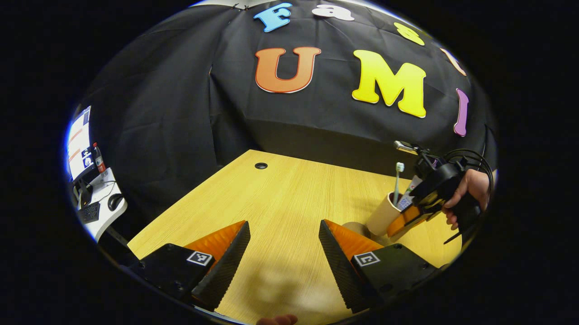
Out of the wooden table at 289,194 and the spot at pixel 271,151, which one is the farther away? spot at pixel 271,151
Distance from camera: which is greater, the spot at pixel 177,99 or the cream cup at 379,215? spot at pixel 177,99
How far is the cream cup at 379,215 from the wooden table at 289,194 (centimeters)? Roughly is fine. 25
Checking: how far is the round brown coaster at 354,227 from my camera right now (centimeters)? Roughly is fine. 30
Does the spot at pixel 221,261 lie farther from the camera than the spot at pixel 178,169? no
